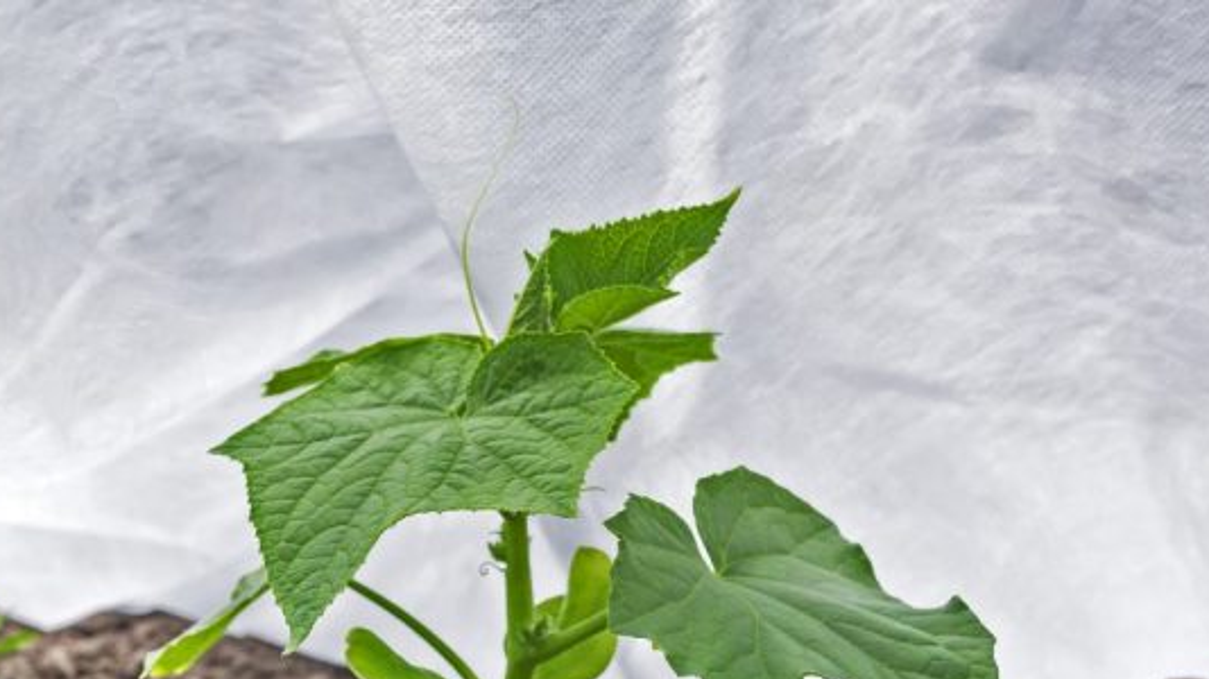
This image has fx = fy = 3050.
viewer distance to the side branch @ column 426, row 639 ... 29.0in
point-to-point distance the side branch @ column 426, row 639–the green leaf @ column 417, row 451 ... 3.8in
